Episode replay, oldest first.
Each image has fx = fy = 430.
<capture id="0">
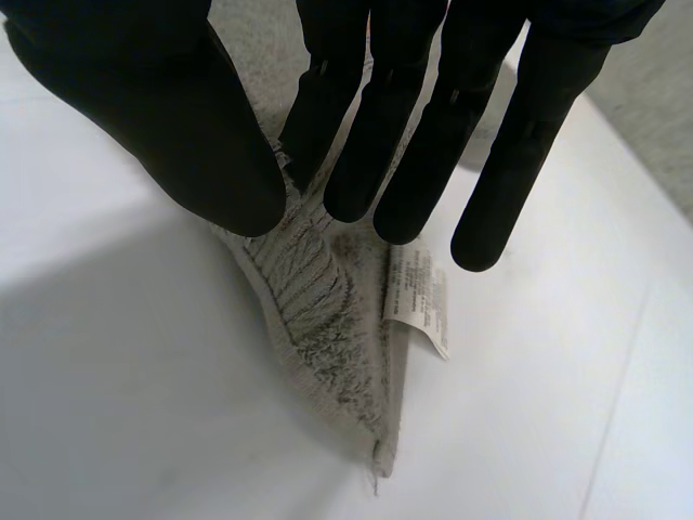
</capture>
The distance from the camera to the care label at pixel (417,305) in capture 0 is 18.7 cm.
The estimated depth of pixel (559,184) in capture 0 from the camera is 34.6 cm.
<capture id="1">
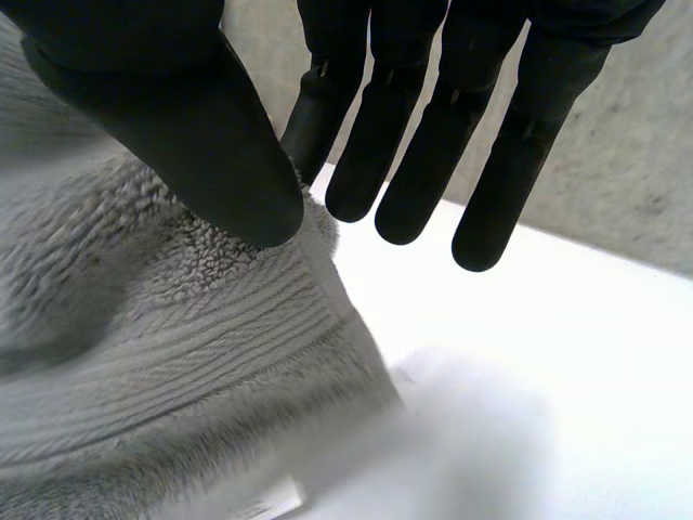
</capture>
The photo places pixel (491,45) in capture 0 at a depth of 10.9 cm.
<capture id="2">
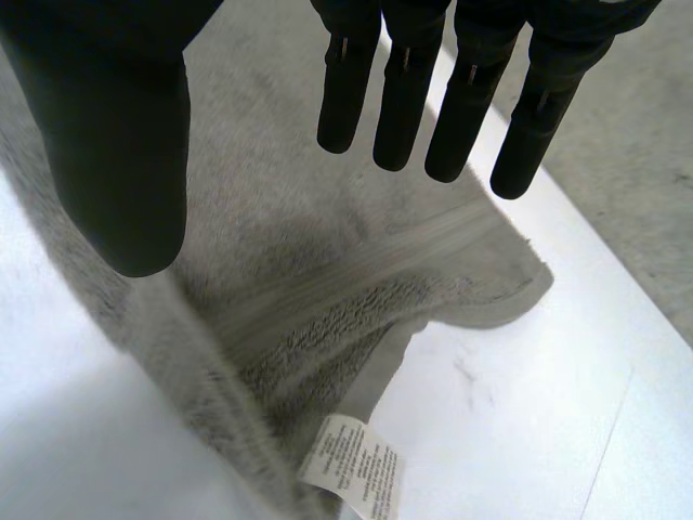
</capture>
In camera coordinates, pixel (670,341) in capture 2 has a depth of 46.8 cm.
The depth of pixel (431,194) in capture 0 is 12.8 cm.
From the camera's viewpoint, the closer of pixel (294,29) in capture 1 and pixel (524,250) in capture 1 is pixel (524,250) in capture 1.
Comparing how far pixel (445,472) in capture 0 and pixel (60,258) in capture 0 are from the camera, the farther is pixel (445,472) in capture 0.
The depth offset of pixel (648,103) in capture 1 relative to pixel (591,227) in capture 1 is -7.6 cm.
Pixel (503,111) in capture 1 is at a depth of 57.7 cm.
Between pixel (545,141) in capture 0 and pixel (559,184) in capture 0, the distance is 26.4 cm.
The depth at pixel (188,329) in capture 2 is 19.0 cm.
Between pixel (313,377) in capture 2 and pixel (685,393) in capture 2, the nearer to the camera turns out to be pixel (313,377) in capture 2.
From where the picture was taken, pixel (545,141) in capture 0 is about 11.4 cm away.
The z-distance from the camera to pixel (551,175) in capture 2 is 56.1 cm.
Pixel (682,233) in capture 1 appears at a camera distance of 49.2 cm.
